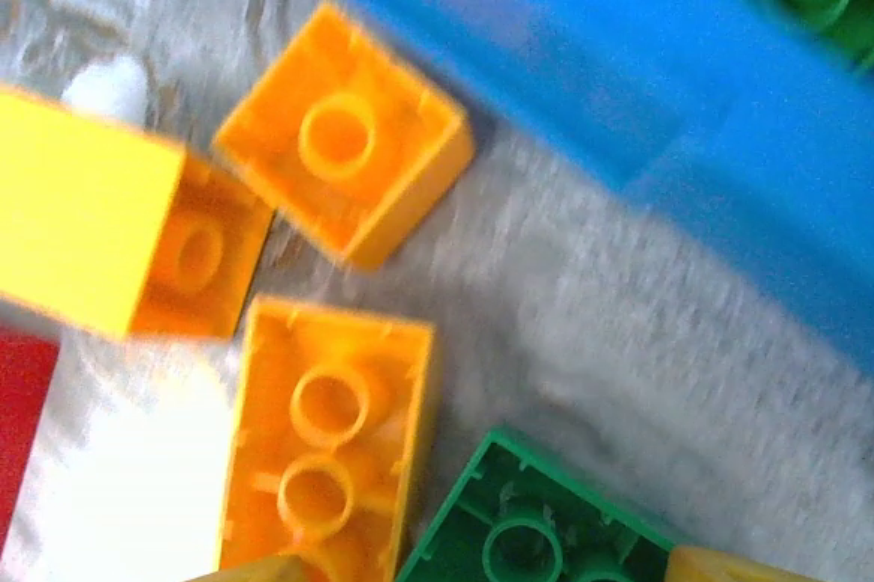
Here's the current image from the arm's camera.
If the image were displayed upside down on a monitor, which of the orange brick at (344, 138) or the long yellow lego at (127, 238) would a viewer see further up the screen? Return JSON.
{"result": "the long yellow lego"}
To bring the long yellow lego at (127, 238) into the middle of the view after focusing on the green lego at (541, 569), should I tell the operator to pan left or right? Return JSON.
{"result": "left"}
Would a block dropped immediately to the image-left of the long yellow lego at (127, 238) crowd the space between the long yellow lego at (127, 238) and the green lego at (541, 569)? Return JSON.
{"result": "no"}
